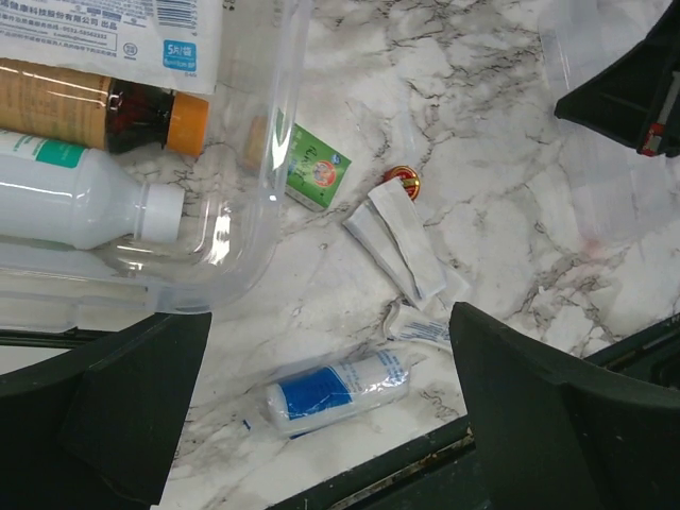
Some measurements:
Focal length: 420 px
(1) In the picture, does the path from the tube at (x=335, y=392) to the green packet at (x=317, y=169) go down or up?
A. down B. up
Solution: B.
(2) Would moving the gripper ahead by 20 cm carry its fingertips past the green packet at (x=317, y=169)?
A. Yes B. No
Solution: A.
